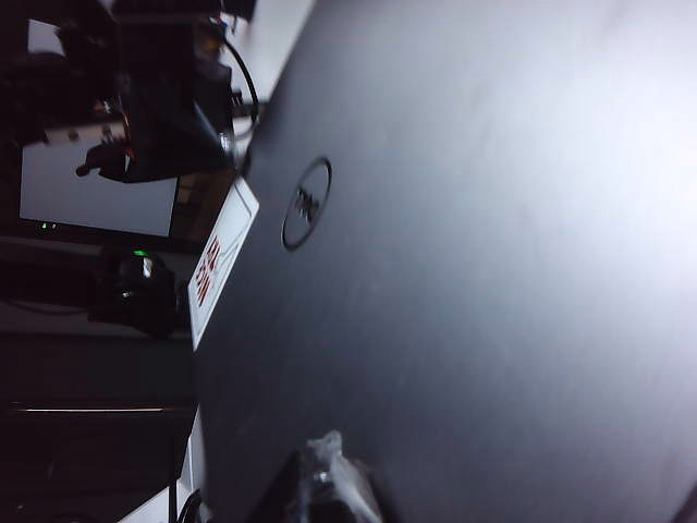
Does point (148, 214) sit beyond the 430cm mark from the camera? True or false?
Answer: False
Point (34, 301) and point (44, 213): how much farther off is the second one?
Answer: Approx. 139cm
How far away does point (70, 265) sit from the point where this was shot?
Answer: Approx. 51cm
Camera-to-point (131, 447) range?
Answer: Approx. 136cm
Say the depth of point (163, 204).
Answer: Approx. 191cm
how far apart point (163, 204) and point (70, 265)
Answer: Approx. 148cm
